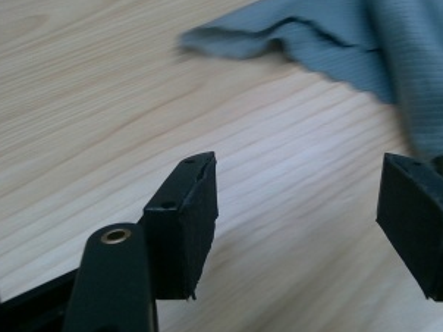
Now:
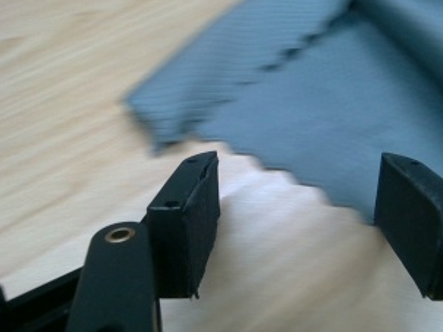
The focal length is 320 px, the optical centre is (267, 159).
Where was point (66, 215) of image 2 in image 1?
[195, 102]
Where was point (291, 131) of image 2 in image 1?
[346, 58]
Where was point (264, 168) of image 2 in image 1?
[330, 80]
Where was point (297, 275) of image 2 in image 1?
[361, 141]
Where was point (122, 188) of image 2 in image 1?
[231, 88]
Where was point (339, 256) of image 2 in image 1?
[388, 132]
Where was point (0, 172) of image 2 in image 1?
[139, 75]
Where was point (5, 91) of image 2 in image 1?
[127, 25]
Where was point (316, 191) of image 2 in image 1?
[368, 95]
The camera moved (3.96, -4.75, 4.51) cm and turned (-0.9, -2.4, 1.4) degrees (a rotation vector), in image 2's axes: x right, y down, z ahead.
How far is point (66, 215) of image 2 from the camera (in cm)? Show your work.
Same point in image 1: (195, 102)
Lens distortion: small
With the camera's turn undone = (195, 102) rotated by (0.9, 2.4, -1.4) degrees = (207, 99)
Disparity in x = 207 − 66 = 141 px
Pixels from centre = 207 − 267 = -60 px
Depth = (focal length × move right − pixels from centre × move ahead) / disparity = (320 × 3.96 − (-60) × 4.51) / 141 = (1267.2 − (-270.6)) / 141 = 1537.8 / 141 = 10.9 cm
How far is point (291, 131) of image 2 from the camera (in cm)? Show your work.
Same point in image 1: (346, 58)
Lens distortion: small
With the camera's turn undone = (346, 58) rotated by (0.9, 2.4, -1.4) degrees = (358, 49)
Disparity in y = 49 − 131 = -82 px
Pixels from centre = 49 − 159 = -110 px
Depth = (focal length × move down − pixels from centre × move ahead) / disparity = (320 × (-4.75) − (-110) × 4.51) / (-82) = (-1520 − (-496.1)) / (-82) = -1023.9 / (-82) = 12.5 cm
